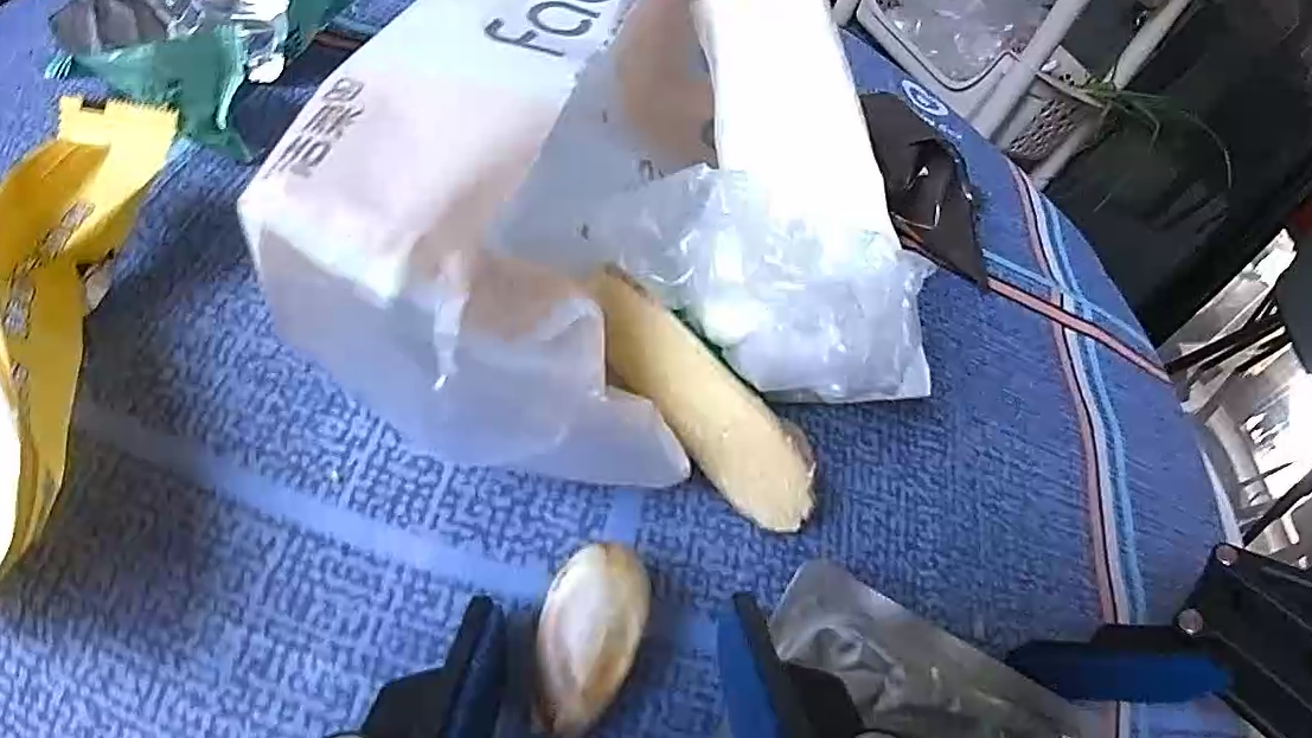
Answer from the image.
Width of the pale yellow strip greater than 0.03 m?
no

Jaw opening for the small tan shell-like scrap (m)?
0.018 m

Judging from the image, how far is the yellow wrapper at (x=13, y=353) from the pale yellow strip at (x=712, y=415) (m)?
0.133 m

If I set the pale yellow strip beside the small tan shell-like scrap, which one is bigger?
the pale yellow strip

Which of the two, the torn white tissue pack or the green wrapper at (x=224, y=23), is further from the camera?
the green wrapper

